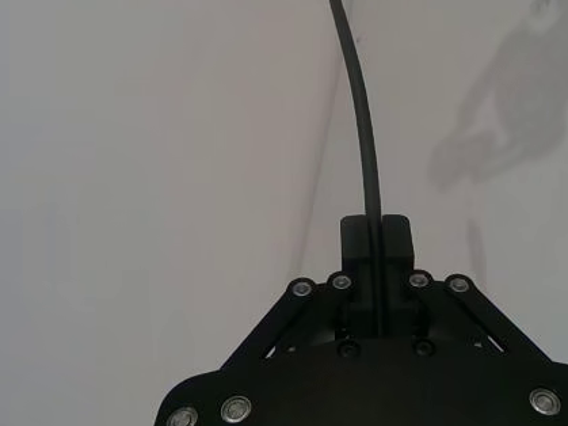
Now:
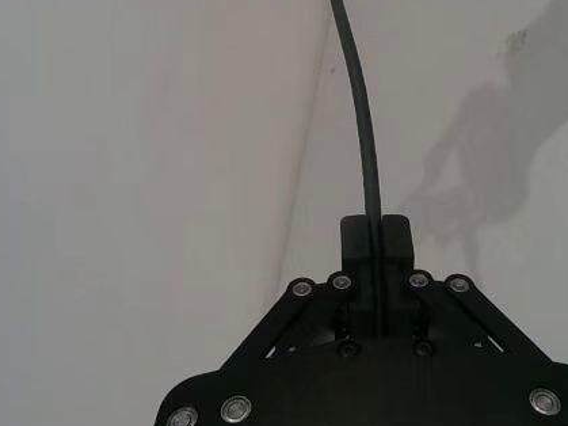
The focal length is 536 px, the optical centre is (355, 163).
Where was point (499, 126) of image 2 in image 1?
[522, 89]
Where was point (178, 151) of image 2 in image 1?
[206, 114]
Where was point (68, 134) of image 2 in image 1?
[103, 95]
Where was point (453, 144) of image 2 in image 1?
[476, 106]
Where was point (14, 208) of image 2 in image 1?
[55, 163]
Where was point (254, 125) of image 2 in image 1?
[278, 91]
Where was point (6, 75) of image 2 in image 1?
[44, 37]
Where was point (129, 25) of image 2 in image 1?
out of view
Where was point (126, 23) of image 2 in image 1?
out of view
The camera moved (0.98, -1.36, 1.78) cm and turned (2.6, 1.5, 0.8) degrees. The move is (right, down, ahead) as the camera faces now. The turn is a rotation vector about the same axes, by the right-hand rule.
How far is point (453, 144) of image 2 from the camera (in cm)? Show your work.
In image 1: (476, 106)
Lens distortion: small
Without the rotation = (476, 106) rotated by (-2.6, -1.5, -0.8) degrees = (460, 129)
Disparity in y = 129 - 144 = -15 px
Pixels from centre = 129 - 163 = -34 px
Depth = (focal length * move down - pixels from centre * move ahead) / disparity = (536 * (-1.36) - (-34) * 1.78) / (-15) = (-728.96 - (-60.52)) / (-15) = -668.44 / (-15) = 44.6 cm
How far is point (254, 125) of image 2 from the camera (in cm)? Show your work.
In image 1: (278, 91)
Lens distortion: small
Without the rotation = (278, 91) rotated by (-2.6, -1.5, -0.8) degrees = (263, 117)
Disparity in x = 263 - 254 = 9 px, too small to triangulate
Depth ≈ 69.7 cm
